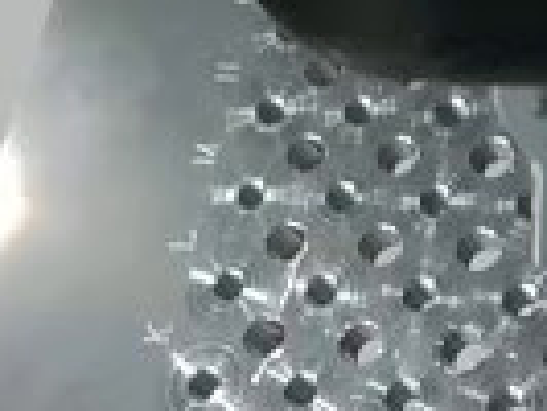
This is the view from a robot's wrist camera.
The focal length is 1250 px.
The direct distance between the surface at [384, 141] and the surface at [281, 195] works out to 24mm.
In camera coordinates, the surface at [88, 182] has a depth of 282mm.
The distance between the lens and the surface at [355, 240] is 252mm.
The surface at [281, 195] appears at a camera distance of 263mm.
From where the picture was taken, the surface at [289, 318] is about 249mm away.
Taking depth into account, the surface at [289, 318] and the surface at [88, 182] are 60mm apart.
